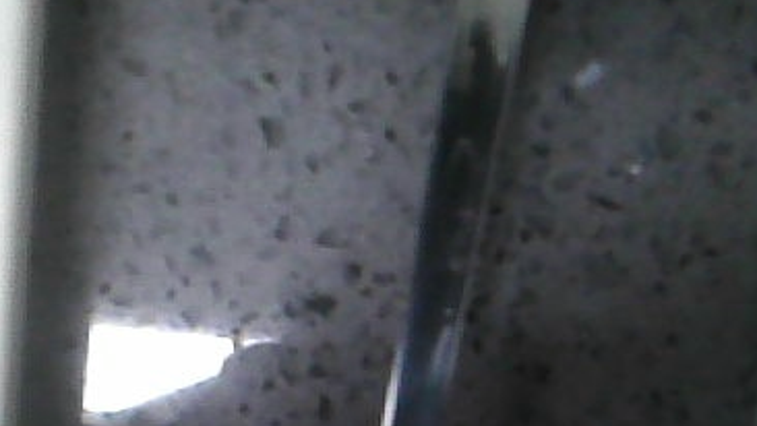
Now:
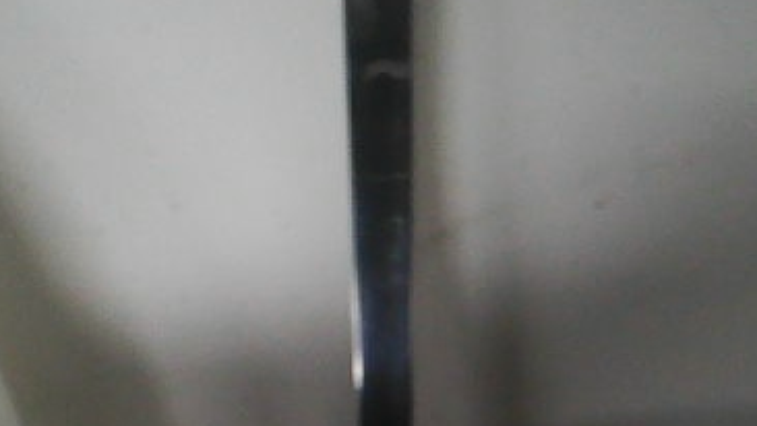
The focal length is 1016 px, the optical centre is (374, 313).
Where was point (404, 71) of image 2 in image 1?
moved
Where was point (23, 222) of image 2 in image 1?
out of view
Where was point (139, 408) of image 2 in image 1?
out of view
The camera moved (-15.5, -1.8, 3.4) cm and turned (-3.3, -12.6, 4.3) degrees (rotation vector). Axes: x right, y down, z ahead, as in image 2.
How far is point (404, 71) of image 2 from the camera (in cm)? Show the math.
Match in image 1: it moved, so can't triangulate
Depth by eye: about 11.1 cm
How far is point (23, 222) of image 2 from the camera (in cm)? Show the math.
Match in image 1: out of view, so can't triangulate
Depth by eye: about 12.6 cm
